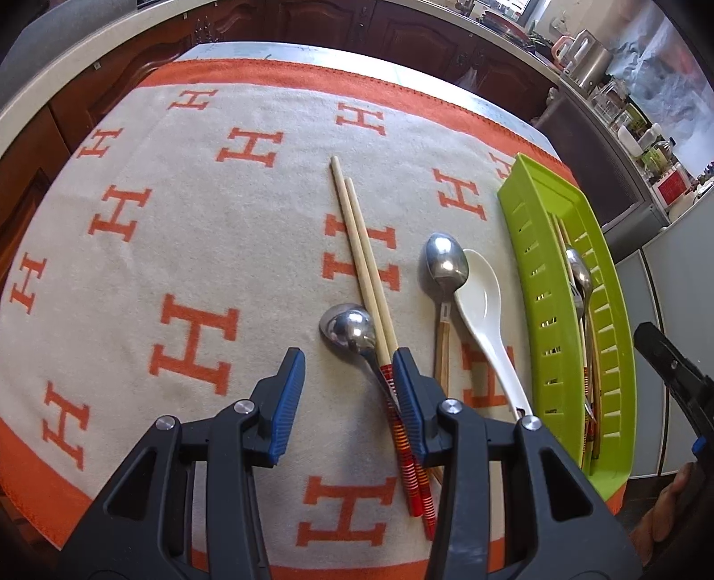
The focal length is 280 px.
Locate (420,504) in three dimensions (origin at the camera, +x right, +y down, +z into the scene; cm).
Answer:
(3.8, 12.0, 10.7)

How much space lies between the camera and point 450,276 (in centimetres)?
15.8

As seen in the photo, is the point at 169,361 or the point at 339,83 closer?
the point at 169,361

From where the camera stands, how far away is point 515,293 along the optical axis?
184 millimetres

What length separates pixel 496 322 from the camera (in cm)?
15.7

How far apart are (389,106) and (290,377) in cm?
27.8

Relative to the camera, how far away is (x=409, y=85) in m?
0.299

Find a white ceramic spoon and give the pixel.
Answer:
(482, 308)

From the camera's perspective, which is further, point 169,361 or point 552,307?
point 552,307

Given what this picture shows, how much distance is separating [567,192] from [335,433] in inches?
12.25

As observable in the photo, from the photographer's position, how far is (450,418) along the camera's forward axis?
71 mm

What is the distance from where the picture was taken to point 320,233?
0.165 m

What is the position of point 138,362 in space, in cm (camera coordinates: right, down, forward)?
(-11.2, 4.3, 11.0)

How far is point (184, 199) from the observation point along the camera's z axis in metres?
0.154

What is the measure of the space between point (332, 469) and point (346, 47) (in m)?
1.056

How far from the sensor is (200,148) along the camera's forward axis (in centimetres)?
17.4

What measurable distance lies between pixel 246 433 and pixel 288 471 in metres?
0.060

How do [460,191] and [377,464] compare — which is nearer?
[377,464]

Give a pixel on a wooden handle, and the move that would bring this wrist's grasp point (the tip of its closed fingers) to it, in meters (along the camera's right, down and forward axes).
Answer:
[442,350], offset (0.053, 0.005, 0.017)

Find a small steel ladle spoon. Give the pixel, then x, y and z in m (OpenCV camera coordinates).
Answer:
[350,328], at (0.001, 0.024, 0.137)

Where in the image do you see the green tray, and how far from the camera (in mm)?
(527, 232), 186 mm
